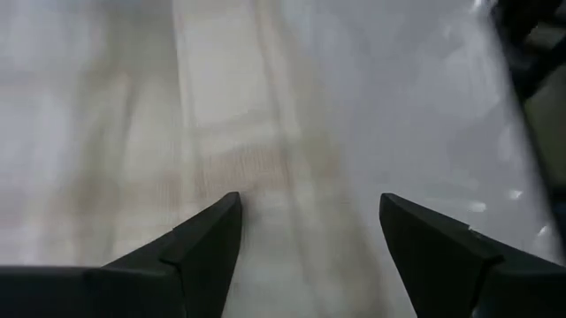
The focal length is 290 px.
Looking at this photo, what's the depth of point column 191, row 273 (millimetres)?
64
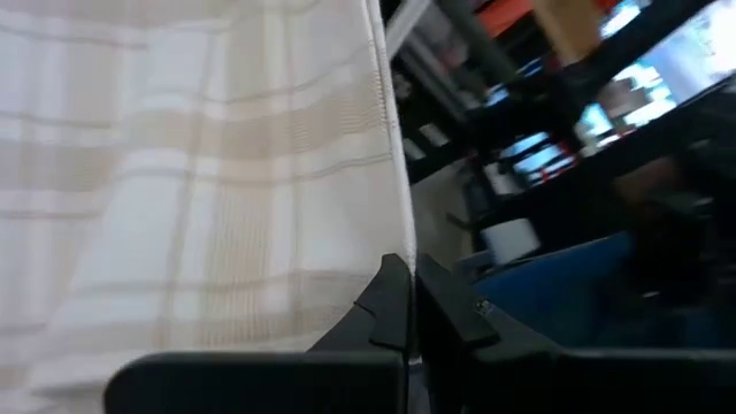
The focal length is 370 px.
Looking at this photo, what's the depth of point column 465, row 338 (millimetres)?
61
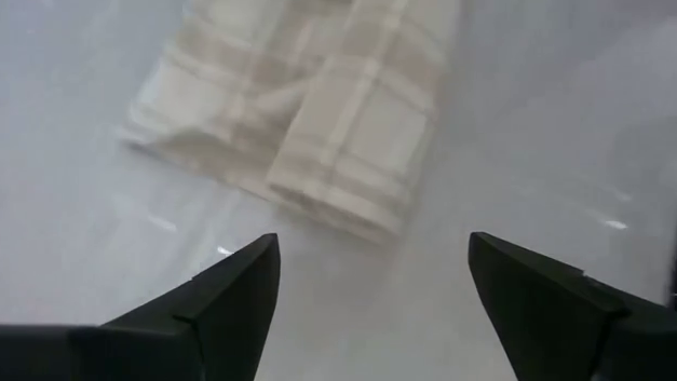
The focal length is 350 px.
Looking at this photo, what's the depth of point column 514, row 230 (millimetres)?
240
